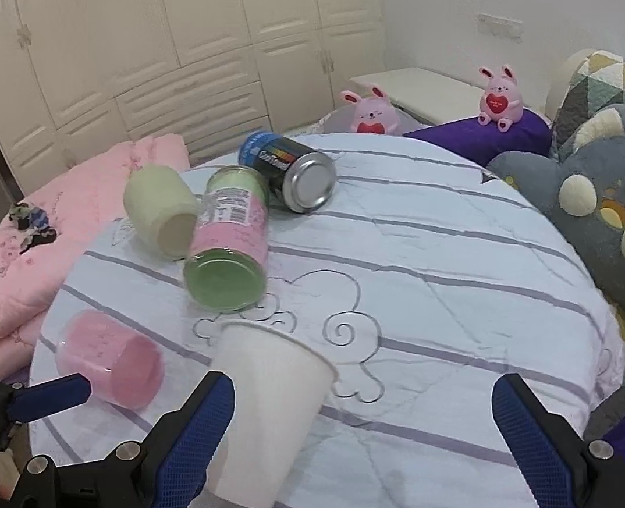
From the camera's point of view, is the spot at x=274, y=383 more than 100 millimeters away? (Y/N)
Y

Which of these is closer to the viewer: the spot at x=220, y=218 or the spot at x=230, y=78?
The spot at x=220, y=218

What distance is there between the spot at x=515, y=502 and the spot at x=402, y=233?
236 millimeters

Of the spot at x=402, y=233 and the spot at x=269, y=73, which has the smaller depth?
The spot at x=402, y=233

